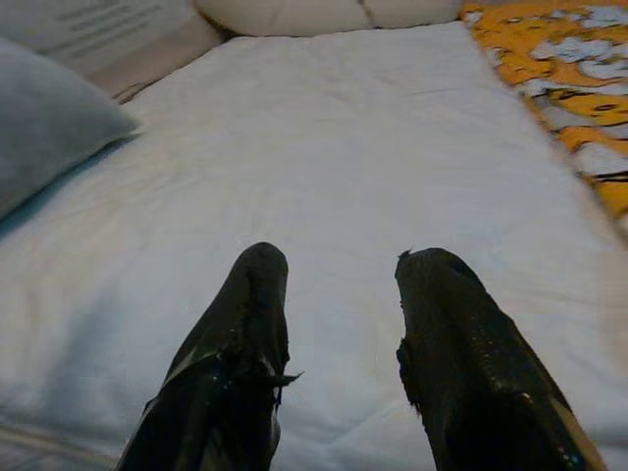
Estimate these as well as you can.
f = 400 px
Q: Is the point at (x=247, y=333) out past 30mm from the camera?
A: yes
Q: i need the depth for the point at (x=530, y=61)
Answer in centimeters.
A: Its depth is about 73.4cm.
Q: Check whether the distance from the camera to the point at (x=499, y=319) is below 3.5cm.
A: no
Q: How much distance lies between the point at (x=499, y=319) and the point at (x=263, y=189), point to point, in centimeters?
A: I'd say 42.8cm.
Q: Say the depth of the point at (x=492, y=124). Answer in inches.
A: It's 22.1in away.
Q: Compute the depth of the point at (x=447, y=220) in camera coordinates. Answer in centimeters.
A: Somewhere near 40.2cm.
